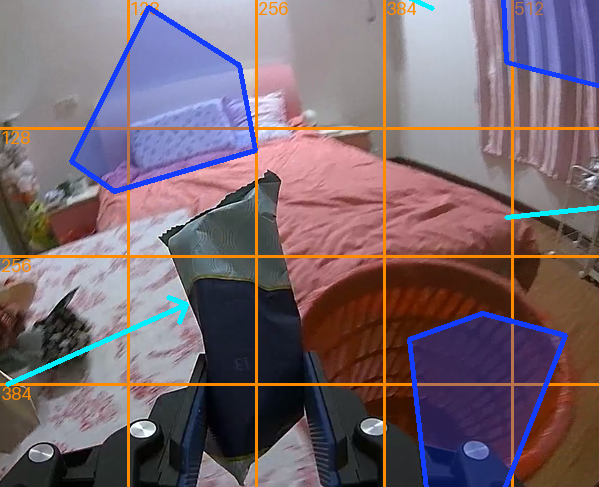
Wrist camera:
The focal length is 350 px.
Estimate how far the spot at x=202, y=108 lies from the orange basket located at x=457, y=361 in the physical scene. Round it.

about 218 cm

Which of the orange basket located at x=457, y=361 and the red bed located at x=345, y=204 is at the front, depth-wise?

the orange basket

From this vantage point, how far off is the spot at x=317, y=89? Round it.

about 259 cm

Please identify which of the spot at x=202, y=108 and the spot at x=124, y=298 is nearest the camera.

the spot at x=124, y=298

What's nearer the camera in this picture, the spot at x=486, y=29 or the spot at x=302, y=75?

the spot at x=486, y=29

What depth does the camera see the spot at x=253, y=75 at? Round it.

about 227 cm

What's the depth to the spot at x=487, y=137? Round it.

about 218 cm

